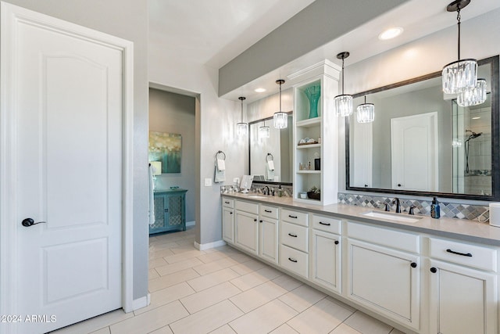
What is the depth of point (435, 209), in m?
1.902
